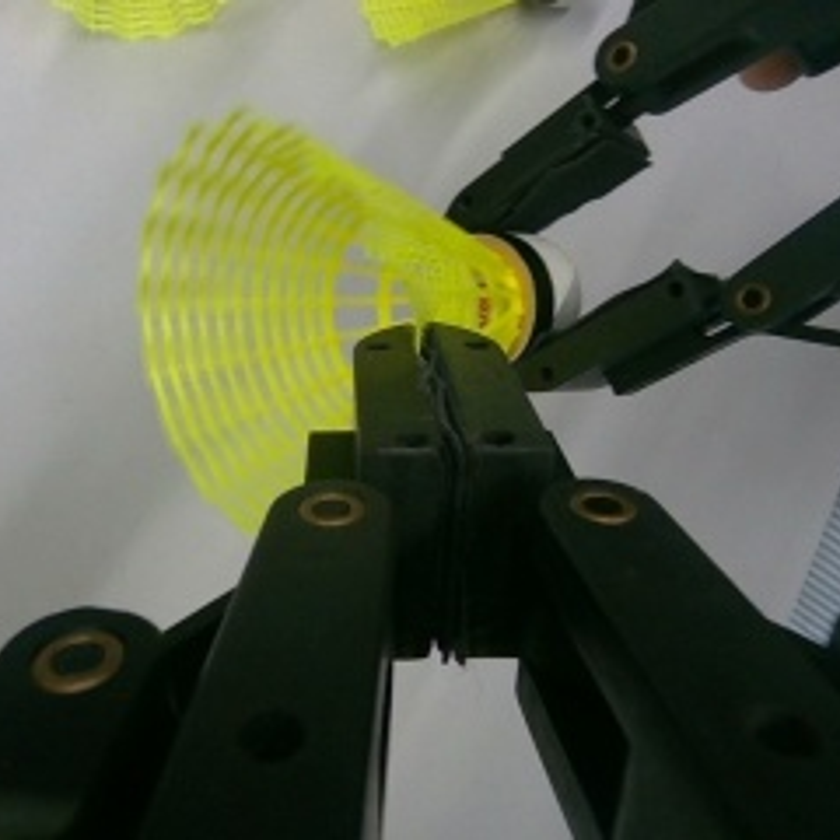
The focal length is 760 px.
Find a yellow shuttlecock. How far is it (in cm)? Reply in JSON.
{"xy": [299, 253], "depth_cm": 13.4}
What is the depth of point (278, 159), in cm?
12.0
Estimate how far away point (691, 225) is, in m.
0.268
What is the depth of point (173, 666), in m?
0.067
